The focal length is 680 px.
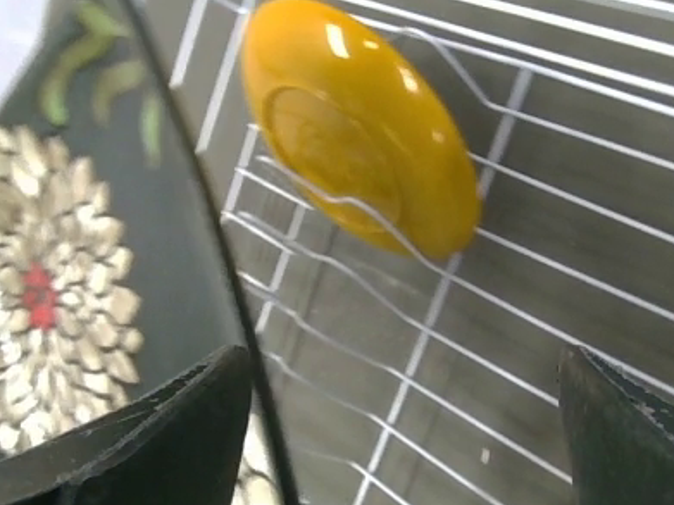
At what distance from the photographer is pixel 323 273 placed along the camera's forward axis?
43.0 centimetres

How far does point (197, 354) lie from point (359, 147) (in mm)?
138

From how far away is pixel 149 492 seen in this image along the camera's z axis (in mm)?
93

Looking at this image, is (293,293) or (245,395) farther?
(293,293)

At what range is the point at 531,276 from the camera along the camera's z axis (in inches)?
13.38

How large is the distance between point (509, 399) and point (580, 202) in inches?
4.26

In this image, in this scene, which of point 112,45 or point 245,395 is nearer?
point 245,395

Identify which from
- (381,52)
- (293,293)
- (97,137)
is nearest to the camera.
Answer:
(97,137)

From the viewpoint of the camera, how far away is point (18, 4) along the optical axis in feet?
2.363

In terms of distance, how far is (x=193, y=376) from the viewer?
0.405 ft

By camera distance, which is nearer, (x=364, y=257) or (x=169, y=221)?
(x=169, y=221)

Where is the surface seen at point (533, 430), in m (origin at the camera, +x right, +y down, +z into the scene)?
(0.101, 0.091, 0.335)

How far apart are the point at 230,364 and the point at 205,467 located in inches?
0.87

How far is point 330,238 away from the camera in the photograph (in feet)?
1.399

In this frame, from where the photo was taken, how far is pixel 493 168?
355 millimetres

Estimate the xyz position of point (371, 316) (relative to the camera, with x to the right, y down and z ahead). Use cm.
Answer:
(2.1, 3.8, 40.4)

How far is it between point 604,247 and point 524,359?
7.1 centimetres

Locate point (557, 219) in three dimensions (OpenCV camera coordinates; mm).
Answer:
(112, -17, 332)

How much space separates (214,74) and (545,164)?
0.878ft

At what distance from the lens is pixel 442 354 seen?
37.2 cm

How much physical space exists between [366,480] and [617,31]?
28.3 cm

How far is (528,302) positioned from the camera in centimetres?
34.0

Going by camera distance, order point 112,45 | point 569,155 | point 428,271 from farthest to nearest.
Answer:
point 428,271 > point 569,155 > point 112,45
